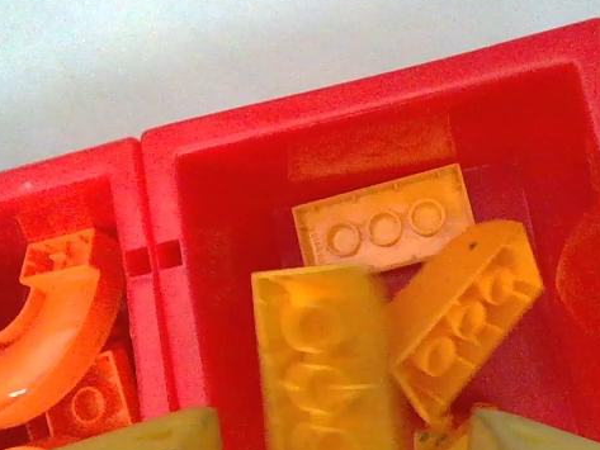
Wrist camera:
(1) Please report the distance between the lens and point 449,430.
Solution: 0.148 m
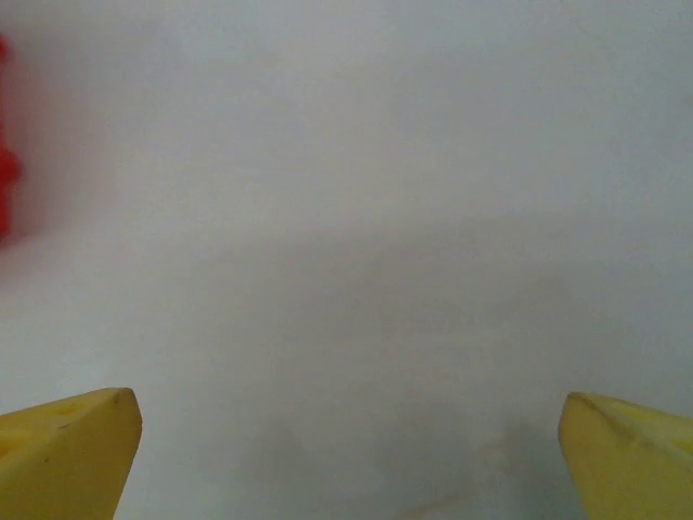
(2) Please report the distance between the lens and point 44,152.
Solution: 0.198 m
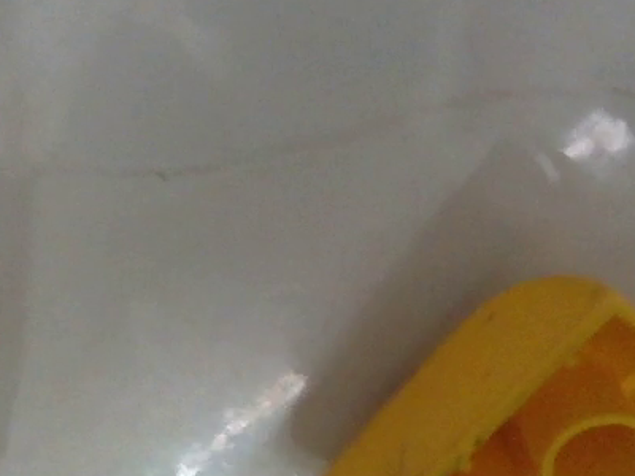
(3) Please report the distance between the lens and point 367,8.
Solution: 0.072 m
